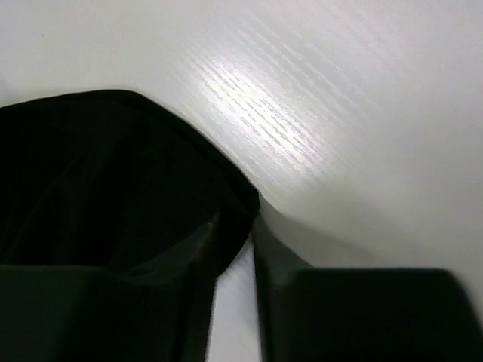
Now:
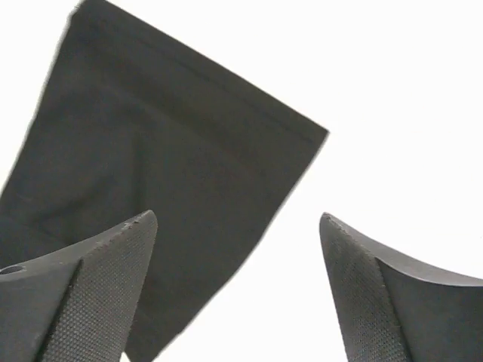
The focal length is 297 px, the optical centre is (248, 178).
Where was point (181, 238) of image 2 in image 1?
out of view
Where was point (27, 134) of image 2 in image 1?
out of view
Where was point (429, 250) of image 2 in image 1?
out of view
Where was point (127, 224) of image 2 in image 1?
on the gripper
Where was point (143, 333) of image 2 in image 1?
out of view
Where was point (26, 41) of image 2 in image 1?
out of view
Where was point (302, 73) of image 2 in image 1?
out of view
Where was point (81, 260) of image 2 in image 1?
on the gripper
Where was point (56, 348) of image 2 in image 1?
on the gripper
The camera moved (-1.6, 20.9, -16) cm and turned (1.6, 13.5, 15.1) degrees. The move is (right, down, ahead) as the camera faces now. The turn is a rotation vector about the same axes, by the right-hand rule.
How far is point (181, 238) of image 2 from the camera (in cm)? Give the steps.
Match in image 1: out of view, so can't triangulate
Depth by eye ≈ 34.7 cm
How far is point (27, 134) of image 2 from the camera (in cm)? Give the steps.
Match in image 1: out of view, so can't triangulate
Depth by eye ≈ 35.3 cm
